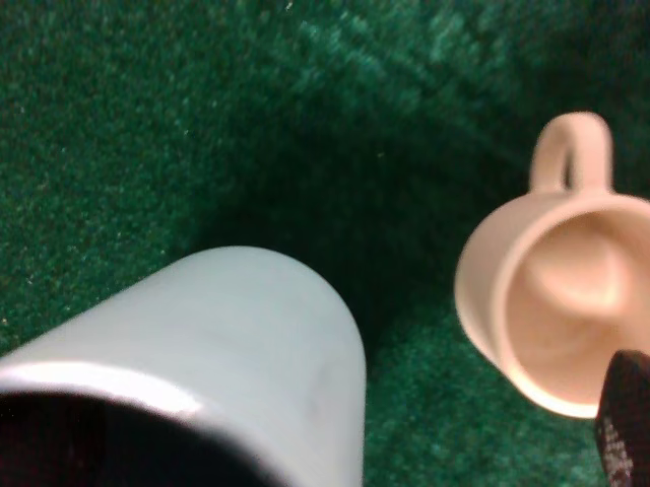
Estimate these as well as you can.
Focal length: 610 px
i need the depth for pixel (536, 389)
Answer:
15.1 centimeters
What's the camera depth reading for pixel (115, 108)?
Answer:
17.3 centimeters
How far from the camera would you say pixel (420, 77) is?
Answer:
17.7 centimeters
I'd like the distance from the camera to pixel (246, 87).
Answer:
17.4 centimeters
